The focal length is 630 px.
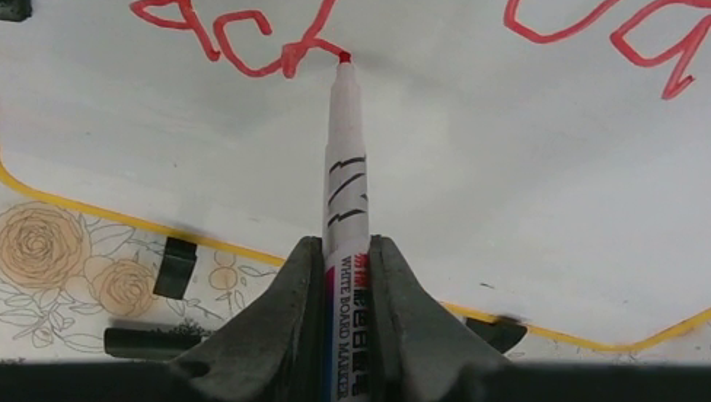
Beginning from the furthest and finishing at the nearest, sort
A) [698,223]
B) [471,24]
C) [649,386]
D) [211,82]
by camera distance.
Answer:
[698,223] > [211,82] > [471,24] > [649,386]

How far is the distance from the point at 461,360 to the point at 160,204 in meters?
0.191

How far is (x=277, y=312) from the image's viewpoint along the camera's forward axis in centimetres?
9.7

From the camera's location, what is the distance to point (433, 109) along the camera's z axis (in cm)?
18.8

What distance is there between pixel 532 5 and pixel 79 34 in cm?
12.4

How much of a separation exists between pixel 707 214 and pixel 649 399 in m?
0.211

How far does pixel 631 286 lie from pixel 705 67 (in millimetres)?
118

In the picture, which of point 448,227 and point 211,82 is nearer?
point 211,82

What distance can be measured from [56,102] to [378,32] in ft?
0.359

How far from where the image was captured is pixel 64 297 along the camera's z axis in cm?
27.6

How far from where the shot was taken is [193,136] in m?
0.208

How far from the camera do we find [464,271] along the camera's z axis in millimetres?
264

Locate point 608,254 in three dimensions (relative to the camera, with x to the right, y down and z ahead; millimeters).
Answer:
(96, 20, 241)

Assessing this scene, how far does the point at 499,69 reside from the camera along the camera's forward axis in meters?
0.172

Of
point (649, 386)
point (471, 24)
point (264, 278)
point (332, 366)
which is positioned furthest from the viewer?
point (264, 278)

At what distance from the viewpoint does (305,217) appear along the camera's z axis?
0.801 feet

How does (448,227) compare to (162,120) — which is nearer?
(162,120)

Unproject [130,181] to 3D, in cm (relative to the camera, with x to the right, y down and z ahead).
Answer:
(-8.4, -0.7, 23.4)

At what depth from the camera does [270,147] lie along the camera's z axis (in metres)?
0.210

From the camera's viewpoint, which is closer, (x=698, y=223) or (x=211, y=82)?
(x=211, y=82)

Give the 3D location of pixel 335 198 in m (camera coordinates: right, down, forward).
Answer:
(-0.004, -0.001, 0.138)

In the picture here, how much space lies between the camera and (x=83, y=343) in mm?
282

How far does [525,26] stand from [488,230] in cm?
9.5
